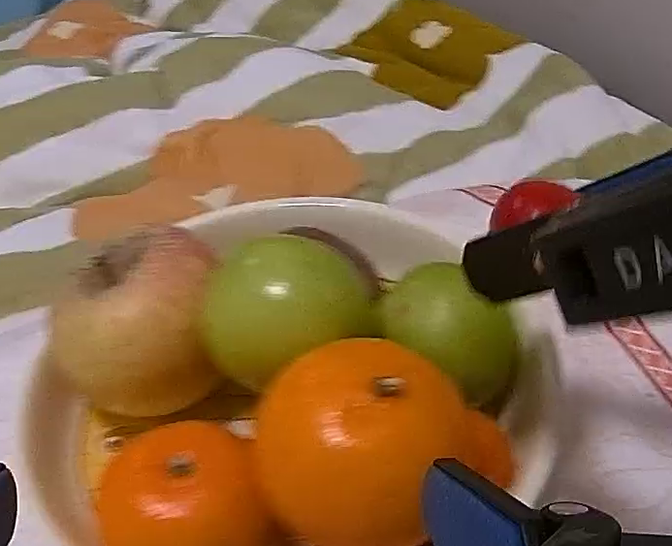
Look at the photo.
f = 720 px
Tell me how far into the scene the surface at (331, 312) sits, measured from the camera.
The depth of the surface at (331, 312) is 222 mm.
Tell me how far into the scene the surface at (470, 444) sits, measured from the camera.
The depth of the surface at (470, 444) is 209 mm.
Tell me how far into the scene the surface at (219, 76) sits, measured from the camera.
The depth of the surface at (219, 76) is 798 mm.
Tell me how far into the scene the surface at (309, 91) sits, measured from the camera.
The depth of the surface at (309, 91) is 770 mm.
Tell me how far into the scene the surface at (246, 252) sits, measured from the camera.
The depth of the surface at (246, 252) is 232 mm.
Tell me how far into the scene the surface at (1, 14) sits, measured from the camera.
The depth of the surface at (1, 14) is 1277 mm.
